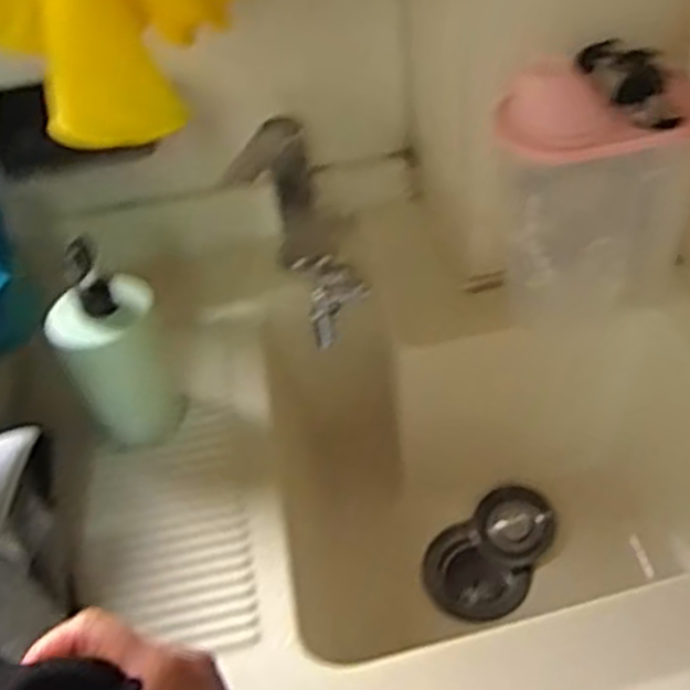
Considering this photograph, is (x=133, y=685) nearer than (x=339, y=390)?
Yes

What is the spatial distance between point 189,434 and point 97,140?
0.266 meters

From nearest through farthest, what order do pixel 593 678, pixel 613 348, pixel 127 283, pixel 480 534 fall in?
pixel 593 678 < pixel 127 283 < pixel 613 348 < pixel 480 534

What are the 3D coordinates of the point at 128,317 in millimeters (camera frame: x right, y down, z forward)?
(-163, -22, 680)

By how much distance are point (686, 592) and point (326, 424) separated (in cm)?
37.4

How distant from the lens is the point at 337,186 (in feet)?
3.031

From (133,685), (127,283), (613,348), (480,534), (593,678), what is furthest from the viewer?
(480,534)

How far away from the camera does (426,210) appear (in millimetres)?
908

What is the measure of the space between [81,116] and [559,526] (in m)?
0.570

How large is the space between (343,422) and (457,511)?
15.6cm

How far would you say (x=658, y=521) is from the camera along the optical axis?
0.780 meters

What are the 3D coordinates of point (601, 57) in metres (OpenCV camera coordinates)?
(0.189, -0.213, 0.604)

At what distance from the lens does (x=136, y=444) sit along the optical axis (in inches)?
29.81

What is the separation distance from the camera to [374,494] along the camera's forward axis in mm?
861

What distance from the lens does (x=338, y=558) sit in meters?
0.830

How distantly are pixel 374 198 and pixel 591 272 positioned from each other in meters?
0.302

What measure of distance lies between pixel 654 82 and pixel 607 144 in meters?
0.054

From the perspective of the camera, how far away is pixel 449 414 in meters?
0.874

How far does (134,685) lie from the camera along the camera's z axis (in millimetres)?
351

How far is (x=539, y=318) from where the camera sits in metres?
0.735

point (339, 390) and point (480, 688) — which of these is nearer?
point (480, 688)

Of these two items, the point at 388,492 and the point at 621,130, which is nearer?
the point at 621,130

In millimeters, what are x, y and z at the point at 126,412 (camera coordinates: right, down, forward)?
(-183, 56, 759)
